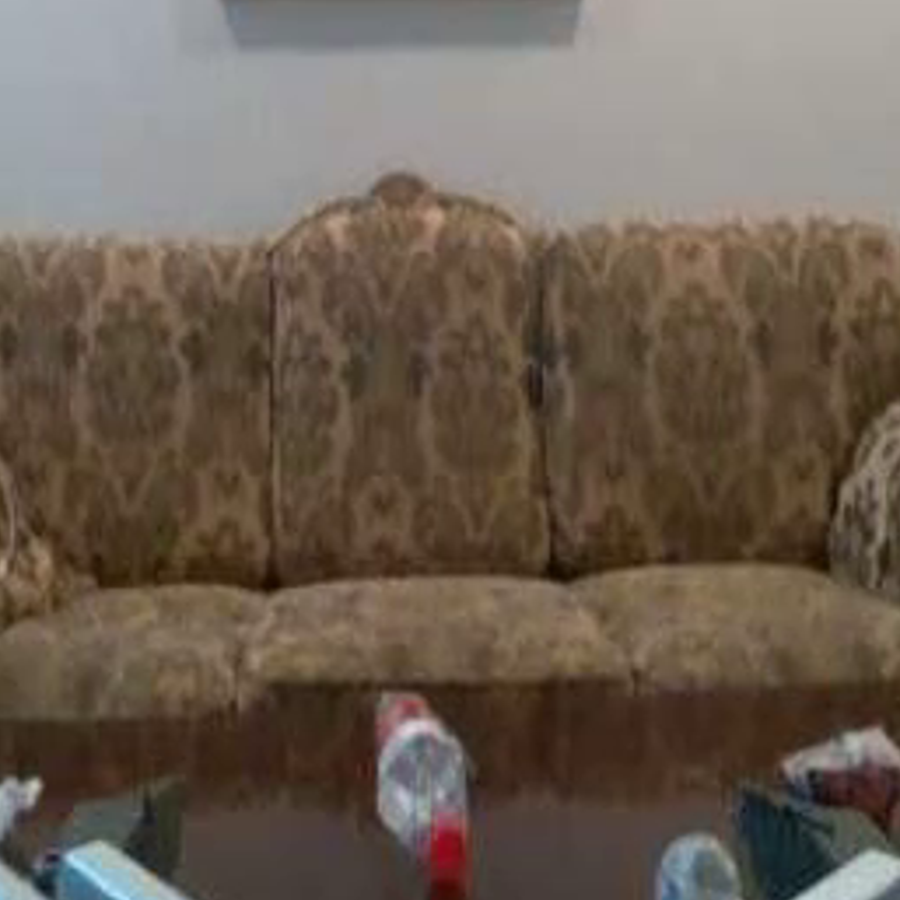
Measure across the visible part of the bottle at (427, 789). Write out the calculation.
True size ≈ 7.2 cm
Endpoints: (379, 789), (467, 789)
Size in pixels = 467 - 379 = 88 px
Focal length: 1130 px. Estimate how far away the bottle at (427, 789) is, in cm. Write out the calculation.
Depth = focal length · true size / size in pixels = 1130 · 7.2 / 88 = 92.5 cm
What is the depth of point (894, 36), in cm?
253.8
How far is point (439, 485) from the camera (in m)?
2.20
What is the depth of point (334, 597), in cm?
198.0
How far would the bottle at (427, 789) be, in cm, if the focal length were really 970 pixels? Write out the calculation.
Depth = focal length · true size / size in pixels = 970 · 7.2 / 88 = 79.4 cm
